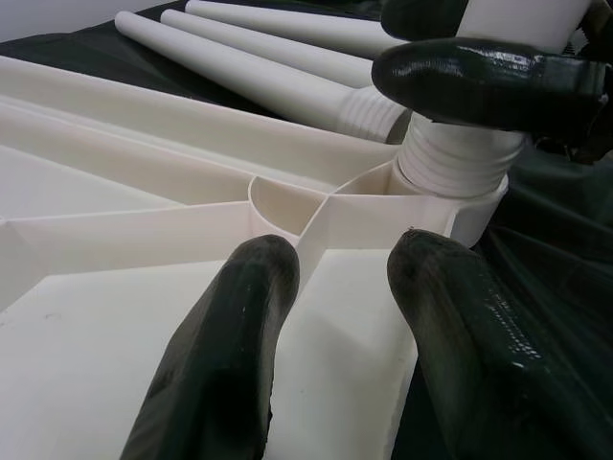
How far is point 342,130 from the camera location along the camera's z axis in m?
0.23

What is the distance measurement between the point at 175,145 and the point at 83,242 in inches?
3.88

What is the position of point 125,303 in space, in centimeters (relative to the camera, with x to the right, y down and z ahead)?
(-7.4, 3.0, 15.6)

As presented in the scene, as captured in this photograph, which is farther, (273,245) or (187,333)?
(273,245)

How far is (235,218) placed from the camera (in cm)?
16.2

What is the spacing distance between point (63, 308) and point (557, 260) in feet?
0.73

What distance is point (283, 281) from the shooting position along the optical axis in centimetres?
8.9

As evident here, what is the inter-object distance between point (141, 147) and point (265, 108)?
10.7cm

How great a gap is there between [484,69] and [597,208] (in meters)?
0.15

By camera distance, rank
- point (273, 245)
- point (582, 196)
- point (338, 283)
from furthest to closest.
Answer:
point (582, 196) → point (338, 283) → point (273, 245)

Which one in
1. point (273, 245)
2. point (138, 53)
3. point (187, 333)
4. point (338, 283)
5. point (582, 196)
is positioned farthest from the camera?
point (138, 53)

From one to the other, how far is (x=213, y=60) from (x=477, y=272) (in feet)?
0.99

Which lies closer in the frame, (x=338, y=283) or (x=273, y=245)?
(x=273, y=245)

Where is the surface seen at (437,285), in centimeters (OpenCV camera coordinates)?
(2.4, 1.0, 7.1)

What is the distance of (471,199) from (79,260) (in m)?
0.17

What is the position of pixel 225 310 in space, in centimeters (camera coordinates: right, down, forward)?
(-1.4, 1.3, 6.3)

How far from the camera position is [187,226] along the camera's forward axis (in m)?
0.16

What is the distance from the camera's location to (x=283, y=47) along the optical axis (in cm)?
32.2

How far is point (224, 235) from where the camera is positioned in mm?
166

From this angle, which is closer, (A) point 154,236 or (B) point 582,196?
(A) point 154,236

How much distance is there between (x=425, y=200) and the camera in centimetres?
17.2

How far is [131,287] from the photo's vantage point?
0.16 metres

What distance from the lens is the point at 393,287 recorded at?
10.2 centimetres
